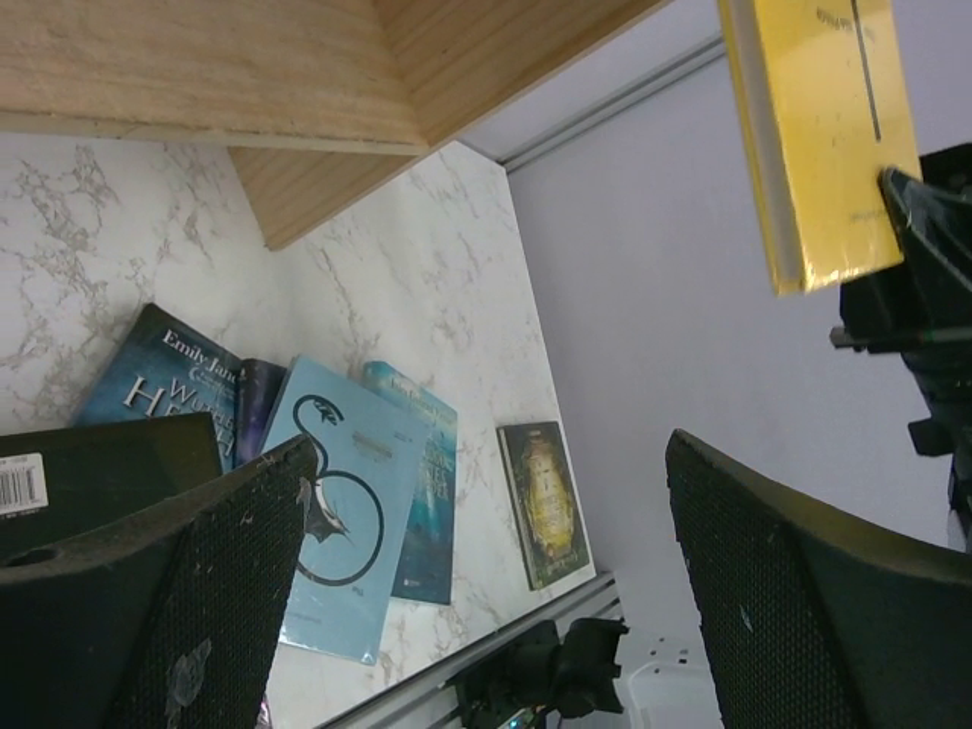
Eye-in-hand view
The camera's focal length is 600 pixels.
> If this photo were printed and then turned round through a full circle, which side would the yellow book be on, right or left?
Right.
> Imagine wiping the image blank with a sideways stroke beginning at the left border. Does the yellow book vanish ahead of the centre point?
No.
